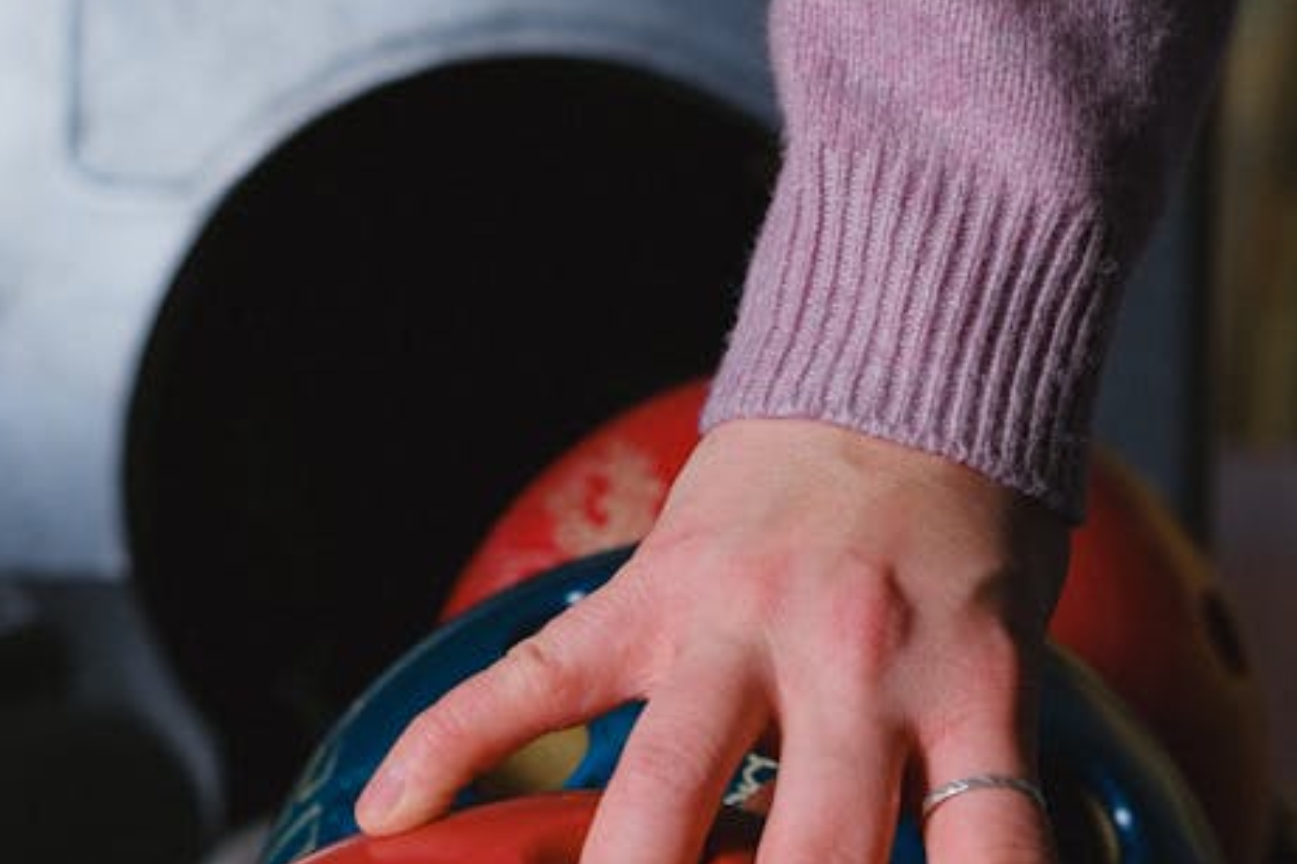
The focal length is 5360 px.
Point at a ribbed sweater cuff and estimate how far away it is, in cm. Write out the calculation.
Position in the image: (924, 316)
Edge pixels: (755, 254), (1093, 384)
Size in the image = sqrt((1093 - 755)^2 + (384 - 254)^2) = 362 px
True size: about 6.6 cm
Distance from the camera = focal length * true size / size in the image = 5360 * 6.6 / 362 = 97.7 cm
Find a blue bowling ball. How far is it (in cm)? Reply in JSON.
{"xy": [1101, 826], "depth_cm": 117.4}
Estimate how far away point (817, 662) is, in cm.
93.5
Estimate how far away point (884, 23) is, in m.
0.986
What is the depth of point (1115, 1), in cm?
99.1
